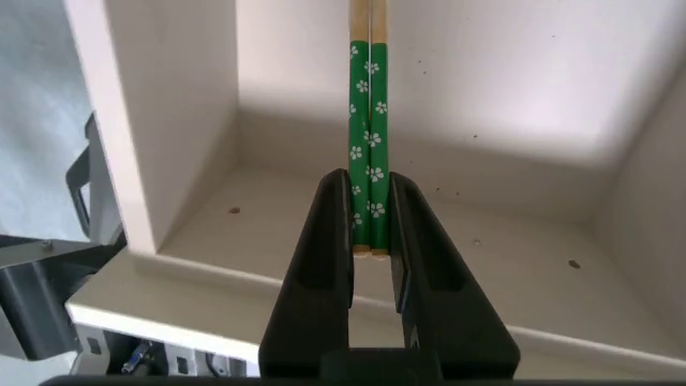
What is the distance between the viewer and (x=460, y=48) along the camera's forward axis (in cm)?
26.2

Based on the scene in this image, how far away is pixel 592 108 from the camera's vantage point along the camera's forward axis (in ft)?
0.876

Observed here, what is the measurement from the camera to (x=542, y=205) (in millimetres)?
301

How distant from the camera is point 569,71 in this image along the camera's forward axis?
0.258 meters

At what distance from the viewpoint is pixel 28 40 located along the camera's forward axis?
714mm

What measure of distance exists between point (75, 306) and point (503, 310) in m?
0.240

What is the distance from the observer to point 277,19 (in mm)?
269

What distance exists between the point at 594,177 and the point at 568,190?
21mm

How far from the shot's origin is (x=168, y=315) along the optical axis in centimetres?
18.8

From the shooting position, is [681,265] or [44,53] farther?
[44,53]

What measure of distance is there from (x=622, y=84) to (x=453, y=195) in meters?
0.147

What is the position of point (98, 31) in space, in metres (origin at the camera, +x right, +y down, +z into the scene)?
(-0.110, -0.073, 0.157)

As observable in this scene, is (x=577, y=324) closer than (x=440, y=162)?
Yes

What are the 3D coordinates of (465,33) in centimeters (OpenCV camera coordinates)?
(9.2, -11.8, 25.7)

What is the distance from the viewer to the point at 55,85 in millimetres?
754

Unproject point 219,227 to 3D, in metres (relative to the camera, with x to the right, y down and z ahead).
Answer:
(-0.083, 0.024, 0.238)

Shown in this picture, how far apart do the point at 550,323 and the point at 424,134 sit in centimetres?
16.4

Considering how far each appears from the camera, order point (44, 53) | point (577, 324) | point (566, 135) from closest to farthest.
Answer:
1. point (577, 324)
2. point (566, 135)
3. point (44, 53)

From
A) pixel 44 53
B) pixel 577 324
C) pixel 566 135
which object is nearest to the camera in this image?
pixel 577 324

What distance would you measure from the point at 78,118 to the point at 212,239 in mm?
783

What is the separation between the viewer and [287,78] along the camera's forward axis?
29.0 centimetres

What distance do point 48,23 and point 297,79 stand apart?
0.720 metres

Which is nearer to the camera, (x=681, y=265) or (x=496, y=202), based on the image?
(x=681, y=265)
